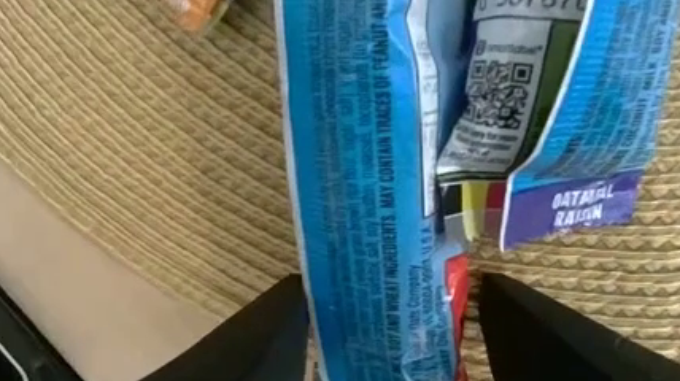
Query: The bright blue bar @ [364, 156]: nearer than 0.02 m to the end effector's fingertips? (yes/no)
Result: no
